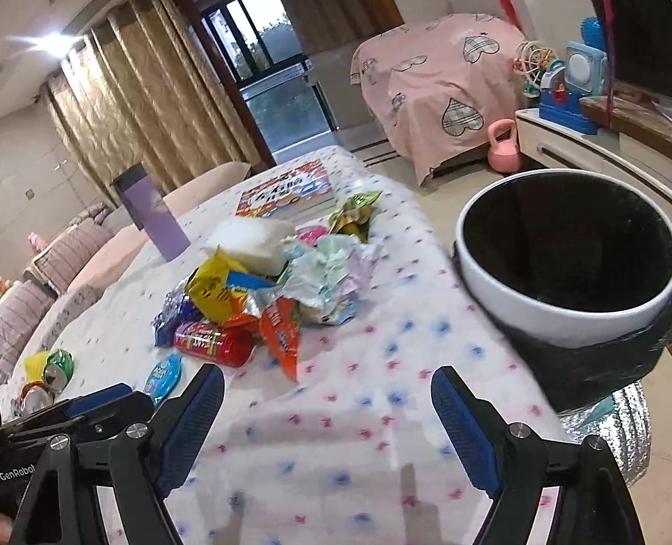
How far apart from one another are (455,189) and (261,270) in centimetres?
127.6

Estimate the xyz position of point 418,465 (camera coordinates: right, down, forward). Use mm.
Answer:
(44, 101, 133)

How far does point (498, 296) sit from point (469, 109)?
1.348m

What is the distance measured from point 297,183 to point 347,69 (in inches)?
128.37

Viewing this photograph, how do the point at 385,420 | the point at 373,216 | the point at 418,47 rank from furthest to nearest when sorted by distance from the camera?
the point at 418,47
the point at 373,216
the point at 385,420

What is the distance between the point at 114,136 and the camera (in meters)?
1.894

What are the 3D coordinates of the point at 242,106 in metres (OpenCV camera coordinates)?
(-0.723, -1.315, 2.067)

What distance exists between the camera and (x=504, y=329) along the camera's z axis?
0.588ft

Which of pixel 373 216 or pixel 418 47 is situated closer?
pixel 373 216

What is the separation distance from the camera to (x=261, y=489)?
5.79 inches

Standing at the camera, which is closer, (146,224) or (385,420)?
(385,420)

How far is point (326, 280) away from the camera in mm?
216

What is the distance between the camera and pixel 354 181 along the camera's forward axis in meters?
0.453

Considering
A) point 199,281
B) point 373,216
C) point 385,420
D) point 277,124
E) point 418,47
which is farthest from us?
point 277,124

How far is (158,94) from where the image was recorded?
176.4 cm

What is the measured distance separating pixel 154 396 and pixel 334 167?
1.570 feet

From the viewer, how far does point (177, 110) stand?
1869 millimetres

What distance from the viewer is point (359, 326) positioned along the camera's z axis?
231 millimetres

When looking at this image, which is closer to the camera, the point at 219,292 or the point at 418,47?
the point at 219,292

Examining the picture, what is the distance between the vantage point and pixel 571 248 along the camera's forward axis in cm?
26.3

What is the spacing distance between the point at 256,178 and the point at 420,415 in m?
0.672

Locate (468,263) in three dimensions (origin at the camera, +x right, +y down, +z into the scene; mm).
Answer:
(92, -7, 198)

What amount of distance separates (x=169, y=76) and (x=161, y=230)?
2070mm
